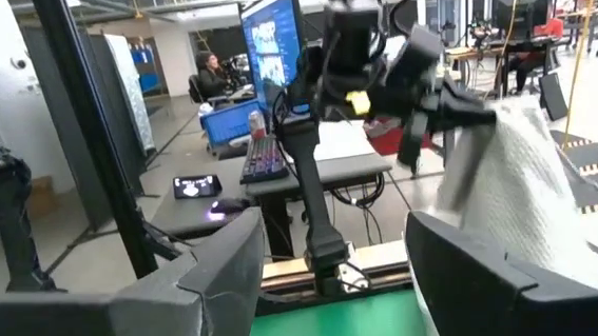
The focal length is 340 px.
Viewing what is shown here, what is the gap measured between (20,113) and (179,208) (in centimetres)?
338.2

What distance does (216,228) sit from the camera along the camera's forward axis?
1061 millimetres

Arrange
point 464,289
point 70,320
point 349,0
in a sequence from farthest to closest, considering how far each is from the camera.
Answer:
point 349,0 → point 464,289 → point 70,320

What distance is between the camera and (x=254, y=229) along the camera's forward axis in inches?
3.49

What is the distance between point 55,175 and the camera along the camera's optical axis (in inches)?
147.47

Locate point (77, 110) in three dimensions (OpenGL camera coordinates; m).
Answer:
(-0.363, 0.095, -0.561)

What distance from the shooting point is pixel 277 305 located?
75.4 cm

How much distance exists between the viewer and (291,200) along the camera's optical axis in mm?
1106

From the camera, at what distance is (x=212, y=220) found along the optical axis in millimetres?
1067

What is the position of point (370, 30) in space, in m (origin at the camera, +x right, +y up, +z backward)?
(0.079, 0.151, -0.369)

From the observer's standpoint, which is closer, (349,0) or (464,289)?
(464,289)

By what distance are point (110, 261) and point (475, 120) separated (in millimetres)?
3050

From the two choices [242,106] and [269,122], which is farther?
[242,106]

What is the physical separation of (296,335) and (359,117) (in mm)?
492

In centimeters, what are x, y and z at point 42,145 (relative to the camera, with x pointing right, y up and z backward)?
(-270.8, 23.4, -362.2)

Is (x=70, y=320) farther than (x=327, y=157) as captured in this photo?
No

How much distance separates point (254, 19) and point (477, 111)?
108.8cm

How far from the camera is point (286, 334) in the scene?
0.70 meters

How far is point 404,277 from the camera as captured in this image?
0.78m

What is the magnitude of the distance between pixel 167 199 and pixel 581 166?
137.04 inches

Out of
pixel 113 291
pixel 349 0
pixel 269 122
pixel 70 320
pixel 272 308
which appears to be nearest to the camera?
pixel 70 320

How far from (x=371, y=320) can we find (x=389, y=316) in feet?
0.13

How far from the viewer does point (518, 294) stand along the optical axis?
58mm
